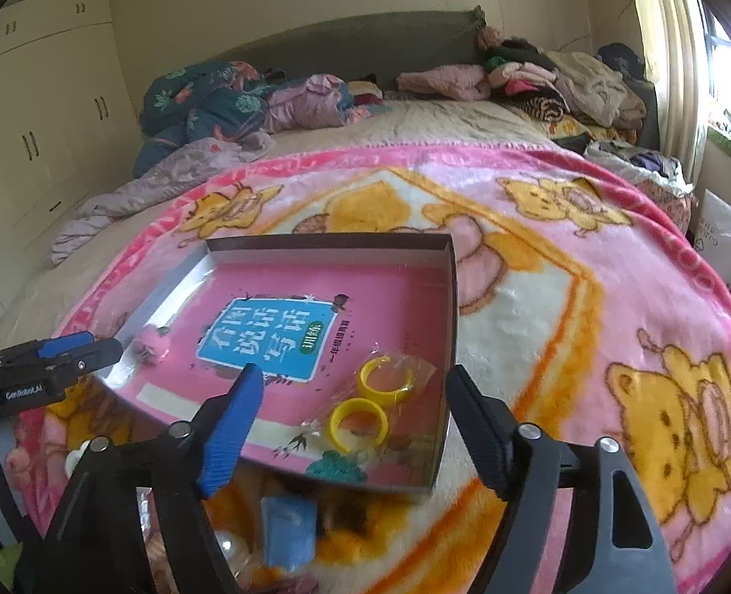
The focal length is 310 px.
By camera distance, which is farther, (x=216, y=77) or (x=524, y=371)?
(x=216, y=77)

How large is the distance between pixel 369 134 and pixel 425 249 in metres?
0.724

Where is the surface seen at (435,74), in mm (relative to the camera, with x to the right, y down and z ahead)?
(370, -1126, 1215)

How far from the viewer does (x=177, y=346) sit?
26.2 centimetres

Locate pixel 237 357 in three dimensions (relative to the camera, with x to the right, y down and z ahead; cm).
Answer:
(-11.0, 5.3, 24.3)

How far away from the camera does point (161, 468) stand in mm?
54

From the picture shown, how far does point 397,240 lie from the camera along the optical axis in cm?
29.5

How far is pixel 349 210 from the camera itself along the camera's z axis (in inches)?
16.47

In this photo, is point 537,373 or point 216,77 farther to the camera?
point 216,77

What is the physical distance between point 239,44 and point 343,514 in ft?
8.363

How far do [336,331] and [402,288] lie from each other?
0.075 meters

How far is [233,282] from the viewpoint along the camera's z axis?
331mm

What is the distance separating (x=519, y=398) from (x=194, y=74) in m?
1.634

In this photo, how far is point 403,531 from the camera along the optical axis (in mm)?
136

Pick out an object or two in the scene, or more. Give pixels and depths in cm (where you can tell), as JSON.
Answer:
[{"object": "pearl", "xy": [226, 543]}, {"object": "fluffy pink hair clip", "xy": [150, 346], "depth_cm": 22.7}, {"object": "shallow cardboard box", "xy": [327, 247], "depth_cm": 31.8}]

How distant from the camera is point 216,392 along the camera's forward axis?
0.714 feet

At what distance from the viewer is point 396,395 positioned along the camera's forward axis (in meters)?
0.184

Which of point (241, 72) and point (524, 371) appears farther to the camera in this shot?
point (241, 72)
